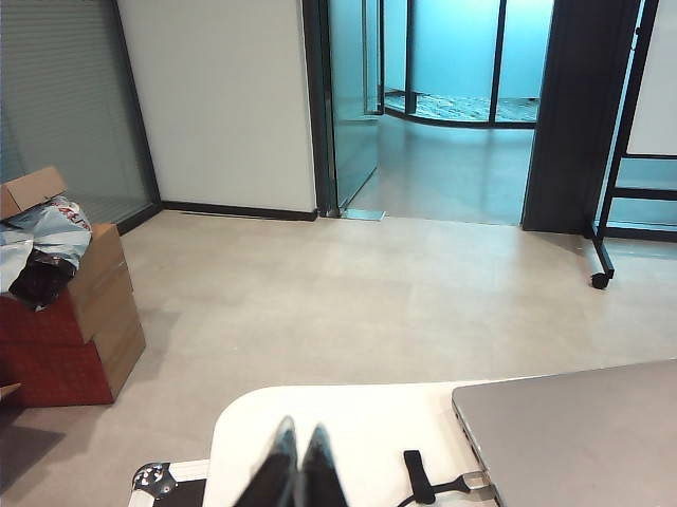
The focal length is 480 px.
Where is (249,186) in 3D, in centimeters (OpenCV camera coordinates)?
(-53.4, -37.2, 260.4)

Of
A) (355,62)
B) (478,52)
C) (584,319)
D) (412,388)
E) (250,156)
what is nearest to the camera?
(412,388)

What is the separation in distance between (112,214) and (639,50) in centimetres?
241.3

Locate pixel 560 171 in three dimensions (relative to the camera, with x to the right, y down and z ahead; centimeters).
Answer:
(96.4, -37.9, 218.8)

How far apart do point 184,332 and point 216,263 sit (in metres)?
0.530

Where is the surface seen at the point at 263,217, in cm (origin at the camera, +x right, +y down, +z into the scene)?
(-46.2, -20.9, 264.6)

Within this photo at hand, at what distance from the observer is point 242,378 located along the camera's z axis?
147.3 centimetres

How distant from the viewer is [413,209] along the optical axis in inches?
104.72

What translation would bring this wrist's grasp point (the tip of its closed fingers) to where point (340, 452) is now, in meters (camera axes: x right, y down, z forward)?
(0.003, 0.121, 0.292)

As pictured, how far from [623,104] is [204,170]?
1.997 meters

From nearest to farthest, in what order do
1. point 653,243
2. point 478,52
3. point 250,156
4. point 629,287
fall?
point 629,287 < point 653,243 < point 250,156 < point 478,52

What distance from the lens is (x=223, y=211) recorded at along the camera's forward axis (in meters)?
2.712

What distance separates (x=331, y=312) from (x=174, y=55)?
5.100 feet

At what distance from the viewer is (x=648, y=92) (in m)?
1.725

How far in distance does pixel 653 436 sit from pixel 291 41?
2189 mm

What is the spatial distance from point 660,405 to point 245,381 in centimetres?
123.7

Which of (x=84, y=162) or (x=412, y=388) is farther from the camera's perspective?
(x=84, y=162)

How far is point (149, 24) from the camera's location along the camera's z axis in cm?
233.8

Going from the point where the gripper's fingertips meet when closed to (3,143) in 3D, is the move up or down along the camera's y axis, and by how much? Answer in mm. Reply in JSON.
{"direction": "up", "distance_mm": 472}

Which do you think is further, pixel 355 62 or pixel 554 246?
pixel 355 62

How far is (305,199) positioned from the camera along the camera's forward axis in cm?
254.6

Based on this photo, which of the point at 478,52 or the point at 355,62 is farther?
the point at 478,52

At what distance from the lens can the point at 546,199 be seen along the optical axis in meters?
2.266

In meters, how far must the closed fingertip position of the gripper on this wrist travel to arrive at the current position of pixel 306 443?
0.324

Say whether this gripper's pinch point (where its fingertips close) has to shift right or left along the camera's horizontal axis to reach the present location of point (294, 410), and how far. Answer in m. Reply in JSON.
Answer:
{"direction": "left", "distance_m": 0.038}

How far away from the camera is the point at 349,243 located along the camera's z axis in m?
2.309

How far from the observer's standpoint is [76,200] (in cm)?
223.6
